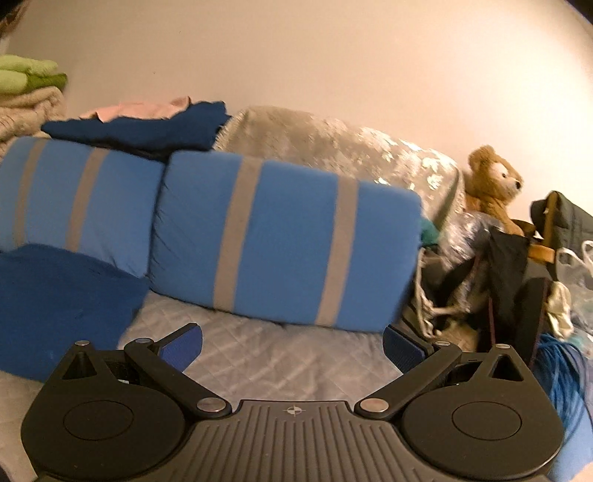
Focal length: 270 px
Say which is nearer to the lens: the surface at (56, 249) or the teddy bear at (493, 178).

Looking at the surface at (56, 249) and the teddy bear at (493, 178), the camera sits closer to the surface at (56, 249).

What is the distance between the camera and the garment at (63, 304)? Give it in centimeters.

In this image, the depth of the garment at (63, 304) is roughly 36.8 cm.

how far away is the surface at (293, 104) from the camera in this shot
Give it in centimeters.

The surface at (293, 104) lies at roughly 73.9 cm from the camera.

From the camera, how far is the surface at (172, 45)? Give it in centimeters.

From the lens, the surface at (172, 45) is about 63.5 cm away.

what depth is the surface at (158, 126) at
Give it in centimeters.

The estimated depth of the surface at (158, 126) from the camera is 51.9 cm.

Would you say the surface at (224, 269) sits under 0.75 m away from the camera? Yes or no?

Yes

